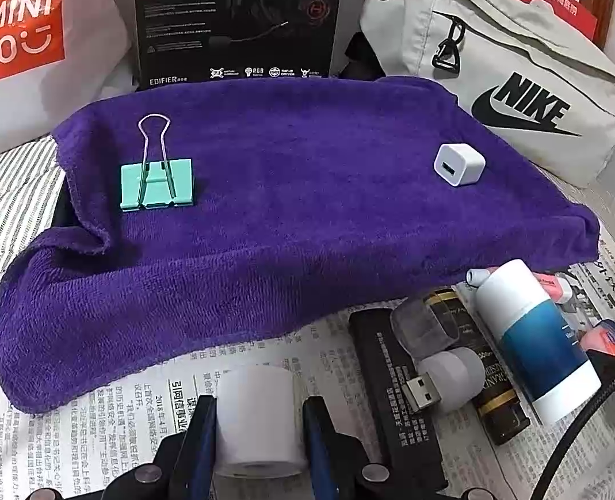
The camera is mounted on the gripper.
What is the depth value of the point at column 358, row 273? Answer in a sentence.
The depth of the point at column 358, row 273 is 14.0cm.
Work out how far the point at column 518, row 169 is from the camera's viewpoint. Answer in a sentence.
The range from the camera to the point at column 518, row 169 is 25.8cm.
how far is the point at column 358, row 273 from the point at column 263, row 355 in real life
Reply in plain English.
Straight-line distance, the point at column 263, row 355 to the point at column 358, row 273: 5.0cm.
What's the depth to the point at column 270, row 397? Answer in a sentence.
The camera sees the point at column 270, row 397 at a depth of 9.9cm.
